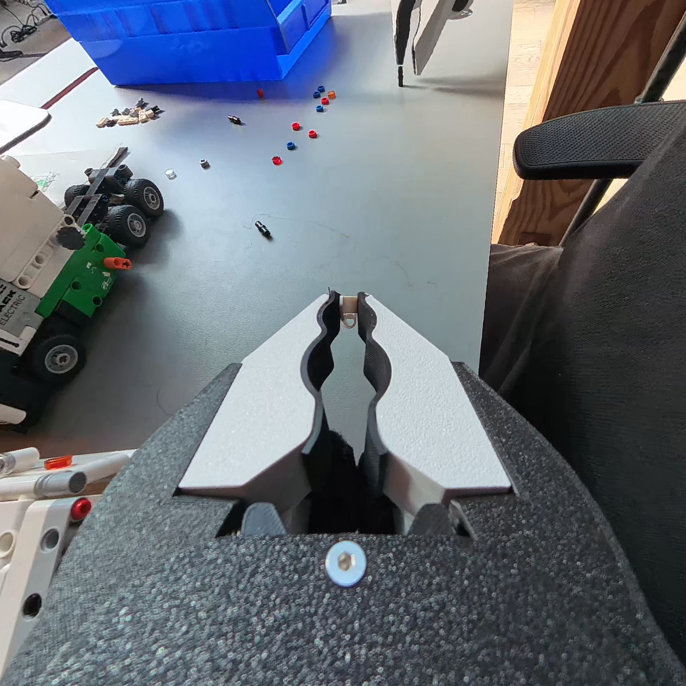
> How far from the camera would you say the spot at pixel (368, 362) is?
11.1 cm
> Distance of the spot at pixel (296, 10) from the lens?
34.6 cm
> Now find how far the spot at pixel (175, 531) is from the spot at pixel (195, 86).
52.2 cm
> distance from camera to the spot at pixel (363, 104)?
32.2 cm
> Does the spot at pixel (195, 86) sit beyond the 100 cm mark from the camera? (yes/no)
No
